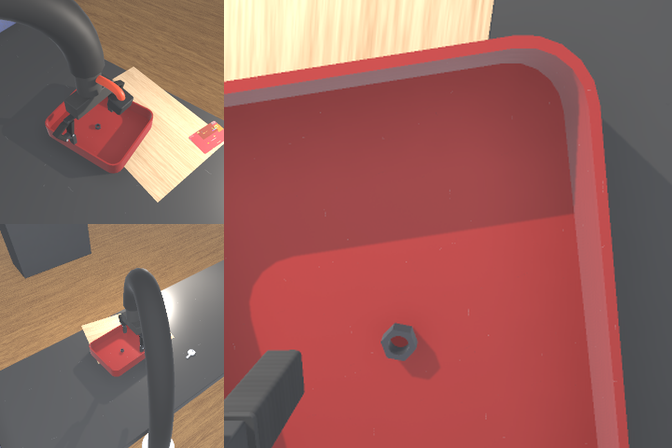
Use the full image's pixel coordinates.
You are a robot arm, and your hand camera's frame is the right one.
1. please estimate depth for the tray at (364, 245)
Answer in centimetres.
around 18.3 centimetres
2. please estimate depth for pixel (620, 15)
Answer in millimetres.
around 166 millimetres
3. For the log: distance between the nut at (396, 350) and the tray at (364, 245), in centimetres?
around 4.6 centimetres
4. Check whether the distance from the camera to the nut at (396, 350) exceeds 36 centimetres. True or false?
false
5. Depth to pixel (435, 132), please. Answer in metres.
around 0.173 metres
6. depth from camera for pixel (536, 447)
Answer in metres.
around 0.202 metres
